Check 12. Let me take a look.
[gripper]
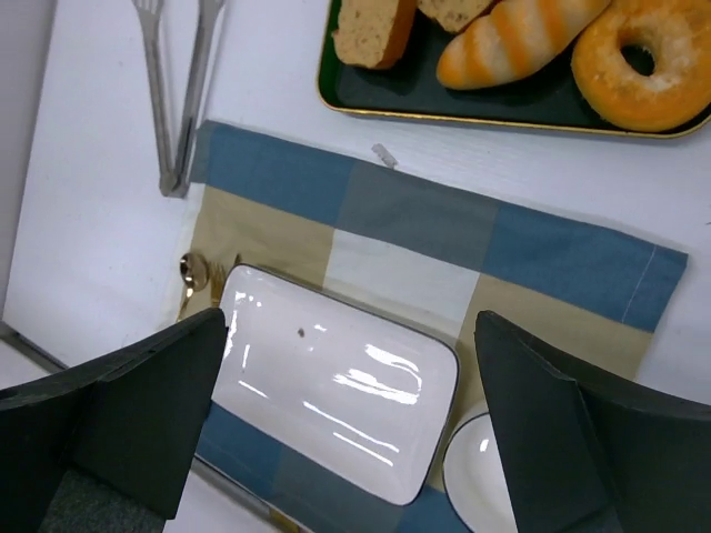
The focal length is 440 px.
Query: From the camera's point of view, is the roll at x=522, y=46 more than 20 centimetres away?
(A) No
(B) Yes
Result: B
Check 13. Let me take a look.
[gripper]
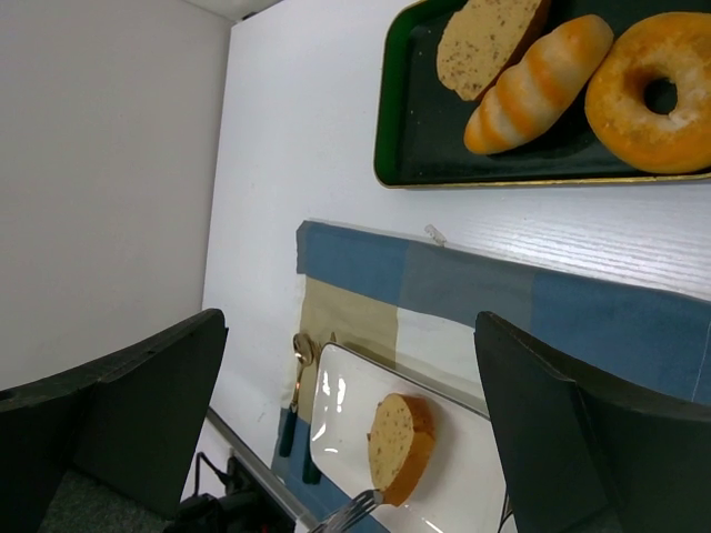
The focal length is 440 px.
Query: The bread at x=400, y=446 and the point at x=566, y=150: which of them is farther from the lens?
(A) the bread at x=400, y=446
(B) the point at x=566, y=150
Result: A
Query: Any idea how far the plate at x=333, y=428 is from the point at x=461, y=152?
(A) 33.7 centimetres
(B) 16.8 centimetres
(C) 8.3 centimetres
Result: A
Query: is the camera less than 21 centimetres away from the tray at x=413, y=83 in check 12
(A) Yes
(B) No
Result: B
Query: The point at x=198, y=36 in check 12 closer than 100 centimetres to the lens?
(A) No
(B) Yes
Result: B
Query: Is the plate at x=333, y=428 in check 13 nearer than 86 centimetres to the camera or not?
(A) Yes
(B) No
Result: A
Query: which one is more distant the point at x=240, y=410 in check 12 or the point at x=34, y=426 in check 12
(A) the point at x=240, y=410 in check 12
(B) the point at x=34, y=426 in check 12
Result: A
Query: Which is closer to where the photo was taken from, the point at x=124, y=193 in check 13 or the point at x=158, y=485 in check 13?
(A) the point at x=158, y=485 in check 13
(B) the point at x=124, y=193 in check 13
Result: A
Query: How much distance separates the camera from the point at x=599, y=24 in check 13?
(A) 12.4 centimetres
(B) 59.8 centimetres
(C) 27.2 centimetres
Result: C
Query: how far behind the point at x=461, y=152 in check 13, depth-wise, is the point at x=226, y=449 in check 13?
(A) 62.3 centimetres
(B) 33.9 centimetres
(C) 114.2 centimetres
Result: B
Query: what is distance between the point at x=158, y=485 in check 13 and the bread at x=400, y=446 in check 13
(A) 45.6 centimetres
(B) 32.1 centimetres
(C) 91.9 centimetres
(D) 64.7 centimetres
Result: B
